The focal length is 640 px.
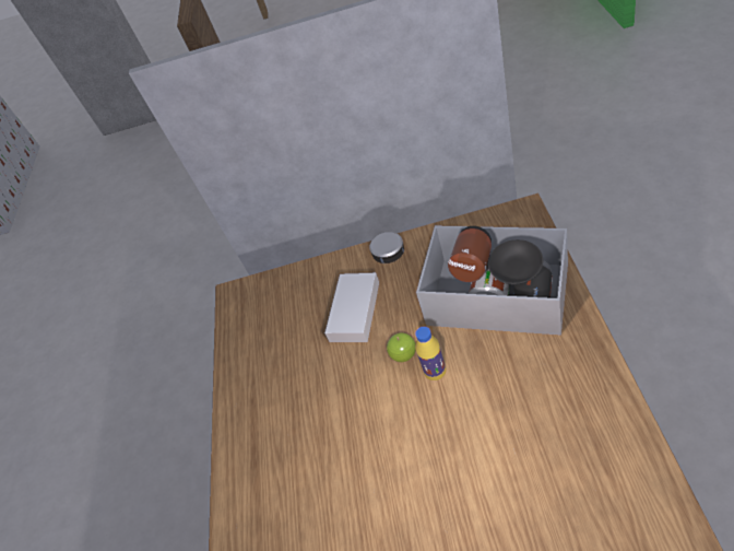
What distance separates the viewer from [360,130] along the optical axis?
1760 mm

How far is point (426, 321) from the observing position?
4.702 feet

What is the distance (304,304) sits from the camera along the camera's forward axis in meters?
1.582

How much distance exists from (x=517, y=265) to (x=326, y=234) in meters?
0.795

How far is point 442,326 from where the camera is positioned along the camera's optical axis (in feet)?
4.690

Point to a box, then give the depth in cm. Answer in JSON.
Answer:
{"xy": [353, 308], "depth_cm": 148.2}

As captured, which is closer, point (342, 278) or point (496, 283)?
point (496, 283)

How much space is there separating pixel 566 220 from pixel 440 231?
3.546 ft

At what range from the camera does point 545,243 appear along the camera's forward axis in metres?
1.414

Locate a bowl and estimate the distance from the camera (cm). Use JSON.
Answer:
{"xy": [516, 261], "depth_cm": 138.5}

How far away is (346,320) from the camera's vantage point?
4.802ft

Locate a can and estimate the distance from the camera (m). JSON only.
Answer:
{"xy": [387, 247], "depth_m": 1.589}

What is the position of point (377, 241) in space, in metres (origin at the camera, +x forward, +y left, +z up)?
(1.613, -0.027, 0.087)

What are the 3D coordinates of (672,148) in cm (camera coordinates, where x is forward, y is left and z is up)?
(248.7, -122.9, 51.3)

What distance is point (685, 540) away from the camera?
1.021 meters

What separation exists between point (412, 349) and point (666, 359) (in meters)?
0.993

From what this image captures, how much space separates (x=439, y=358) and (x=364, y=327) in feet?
0.704

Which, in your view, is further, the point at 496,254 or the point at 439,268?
the point at 439,268

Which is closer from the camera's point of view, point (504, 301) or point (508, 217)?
point (504, 301)

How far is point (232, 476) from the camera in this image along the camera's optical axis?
1.322 meters

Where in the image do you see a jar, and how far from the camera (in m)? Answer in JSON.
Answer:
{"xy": [470, 254], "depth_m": 1.319}
